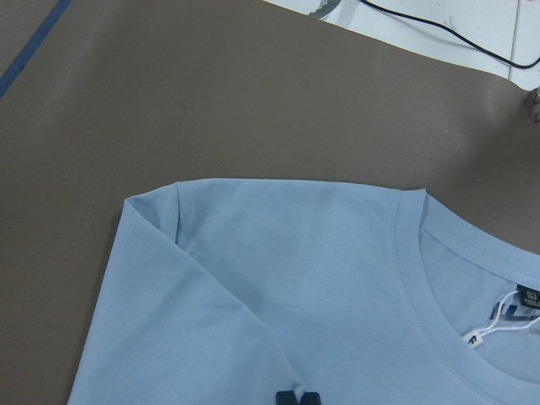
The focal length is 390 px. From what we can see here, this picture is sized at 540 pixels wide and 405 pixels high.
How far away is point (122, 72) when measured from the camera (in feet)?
0.917

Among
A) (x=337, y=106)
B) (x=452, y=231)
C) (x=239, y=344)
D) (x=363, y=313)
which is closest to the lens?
(x=239, y=344)

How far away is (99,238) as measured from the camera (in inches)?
9.39

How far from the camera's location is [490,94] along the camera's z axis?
0.997 feet

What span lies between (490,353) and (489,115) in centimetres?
17.2

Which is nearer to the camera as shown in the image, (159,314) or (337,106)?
(159,314)

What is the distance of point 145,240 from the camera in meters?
0.232

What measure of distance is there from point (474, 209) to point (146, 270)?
21.8cm

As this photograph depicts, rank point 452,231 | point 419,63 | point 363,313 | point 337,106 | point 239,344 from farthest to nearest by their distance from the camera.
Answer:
point 419,63
point 337,106
point 452,231
point 363,313
point 239,344

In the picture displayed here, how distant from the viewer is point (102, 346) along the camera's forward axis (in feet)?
0.674

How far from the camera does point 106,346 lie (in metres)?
0.206

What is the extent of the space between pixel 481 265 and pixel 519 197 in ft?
0.203

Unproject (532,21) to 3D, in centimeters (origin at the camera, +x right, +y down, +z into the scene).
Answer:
(32.8, -22.9, 48.6)

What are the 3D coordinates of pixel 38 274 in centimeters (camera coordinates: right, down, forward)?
(-13.5, 4.1, 22.7)

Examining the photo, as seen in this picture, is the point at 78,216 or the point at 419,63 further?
the point at 419,63

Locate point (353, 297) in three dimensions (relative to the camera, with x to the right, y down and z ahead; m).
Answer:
(0.050, 0.057, 0.240)

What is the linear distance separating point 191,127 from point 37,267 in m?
0.128

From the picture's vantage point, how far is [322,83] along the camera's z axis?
29.3cm

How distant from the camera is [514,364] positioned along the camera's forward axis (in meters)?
0.235

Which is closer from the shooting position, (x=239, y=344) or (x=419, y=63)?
(x=239, y=344)

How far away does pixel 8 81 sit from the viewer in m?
0.268

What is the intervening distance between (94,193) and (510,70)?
46.6 cm

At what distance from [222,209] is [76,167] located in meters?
0.098
